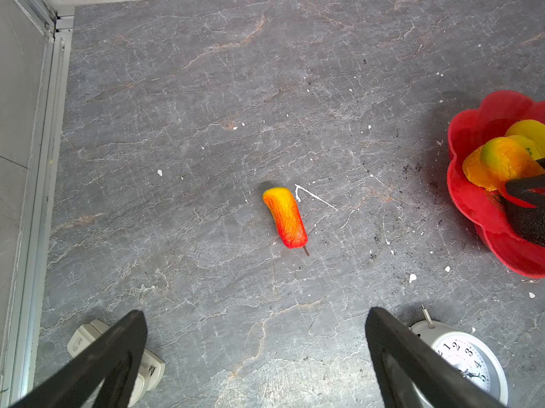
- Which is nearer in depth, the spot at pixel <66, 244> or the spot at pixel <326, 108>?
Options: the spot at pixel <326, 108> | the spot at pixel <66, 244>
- the spot at pixel <66, 244>
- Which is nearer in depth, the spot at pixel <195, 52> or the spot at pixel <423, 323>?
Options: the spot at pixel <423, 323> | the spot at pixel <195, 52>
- the spot at pixel <423, 323>
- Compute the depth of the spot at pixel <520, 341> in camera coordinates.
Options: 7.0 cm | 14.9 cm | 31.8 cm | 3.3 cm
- 31.8 cm
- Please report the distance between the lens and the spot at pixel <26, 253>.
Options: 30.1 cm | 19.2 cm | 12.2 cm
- 30.1 cm
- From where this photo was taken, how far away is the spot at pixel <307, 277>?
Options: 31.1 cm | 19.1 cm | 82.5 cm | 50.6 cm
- 31.1 cm
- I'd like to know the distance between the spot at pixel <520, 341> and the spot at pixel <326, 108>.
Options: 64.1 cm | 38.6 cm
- 38.6 cm
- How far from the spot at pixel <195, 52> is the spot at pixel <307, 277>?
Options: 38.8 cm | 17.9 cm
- 38.8 cm
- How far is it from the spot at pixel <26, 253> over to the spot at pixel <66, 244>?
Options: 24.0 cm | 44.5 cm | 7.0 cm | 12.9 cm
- 7.0 cm
